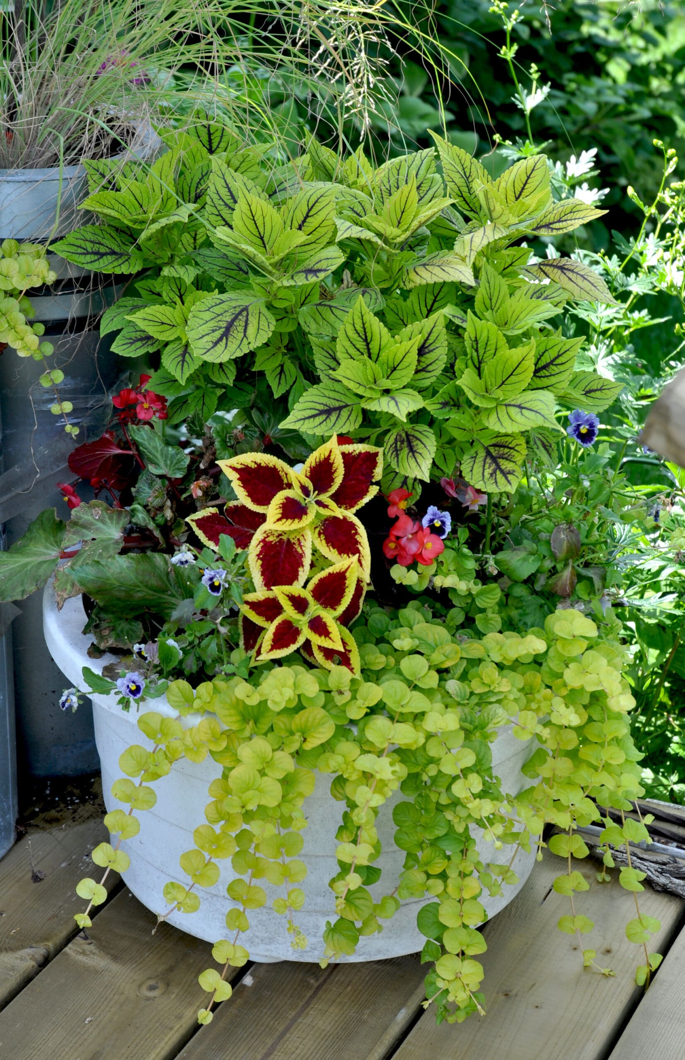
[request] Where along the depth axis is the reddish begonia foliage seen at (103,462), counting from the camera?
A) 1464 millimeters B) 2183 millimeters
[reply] A)
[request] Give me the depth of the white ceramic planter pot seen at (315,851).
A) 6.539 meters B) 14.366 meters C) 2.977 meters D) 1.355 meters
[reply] D)
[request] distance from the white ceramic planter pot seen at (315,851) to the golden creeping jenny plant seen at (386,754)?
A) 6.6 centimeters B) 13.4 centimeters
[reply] B)
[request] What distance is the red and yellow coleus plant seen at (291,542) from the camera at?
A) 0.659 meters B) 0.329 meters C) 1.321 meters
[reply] C)
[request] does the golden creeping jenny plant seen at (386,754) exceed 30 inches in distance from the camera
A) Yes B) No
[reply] A)
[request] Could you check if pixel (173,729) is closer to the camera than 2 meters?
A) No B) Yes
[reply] B)
